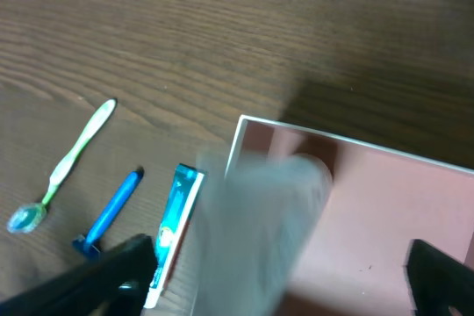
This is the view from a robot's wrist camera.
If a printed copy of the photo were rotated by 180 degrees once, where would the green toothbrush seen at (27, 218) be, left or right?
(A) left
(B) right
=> B
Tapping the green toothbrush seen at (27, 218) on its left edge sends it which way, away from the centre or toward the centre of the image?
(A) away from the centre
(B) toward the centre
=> B
